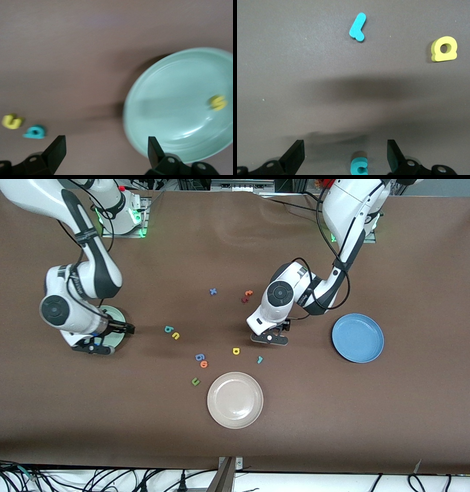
> How far forward until the jaws are level with the green plate near 181,105? I need it in cm. Just the number.
7.4
> For alignment with the green plate near 181,105, how much vertical motion in the tool frame does the gripper need? I need it in cm. Just the number. Positive means up.
2.1
> Is the green plate near 181,105 to the gripper's left or to its right?
right
